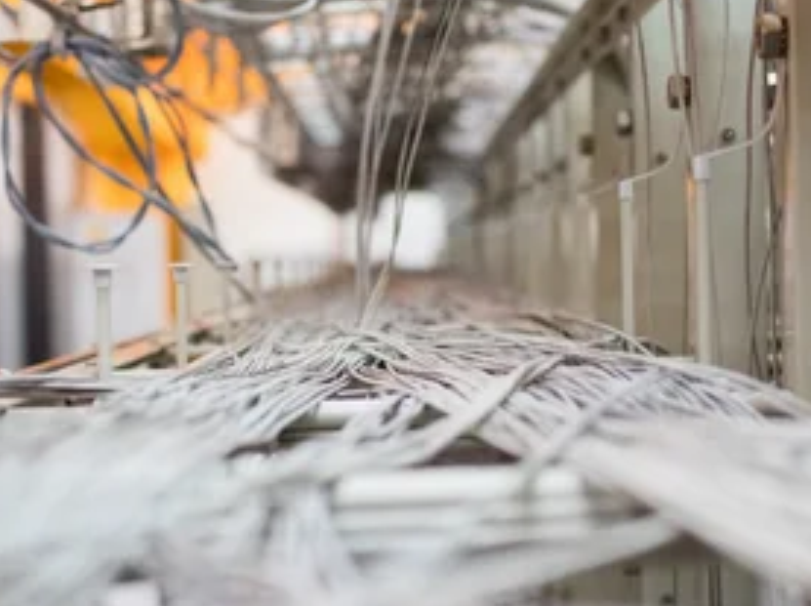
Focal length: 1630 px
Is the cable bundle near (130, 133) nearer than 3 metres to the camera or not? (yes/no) yes
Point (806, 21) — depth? 1.4 metres
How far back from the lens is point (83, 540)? 1.0 metres
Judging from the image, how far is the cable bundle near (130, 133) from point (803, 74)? 1.0 metres
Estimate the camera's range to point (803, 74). 1.4 metres
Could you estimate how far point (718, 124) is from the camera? 1.7 metres
